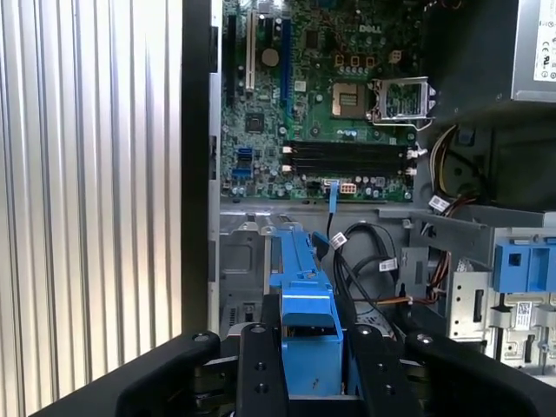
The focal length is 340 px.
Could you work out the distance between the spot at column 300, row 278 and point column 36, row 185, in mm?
about 393 mm
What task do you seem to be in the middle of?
Assembling or disassembling a desktop computer
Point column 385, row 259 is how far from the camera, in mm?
about 422 mm
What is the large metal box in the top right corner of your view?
It looks like the computer's power supply.
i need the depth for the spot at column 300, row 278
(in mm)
about 156 mm
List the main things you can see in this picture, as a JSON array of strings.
["green motherboard", "open computer case", "black memory slots", "CPU socket", "power supply", "cables", "blue plastic bracket", "black gripper", "ridged metallic panel"]
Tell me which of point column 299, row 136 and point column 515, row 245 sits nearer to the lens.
point column 515, row 245
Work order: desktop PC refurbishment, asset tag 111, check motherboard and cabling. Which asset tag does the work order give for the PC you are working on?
Asset tag 111
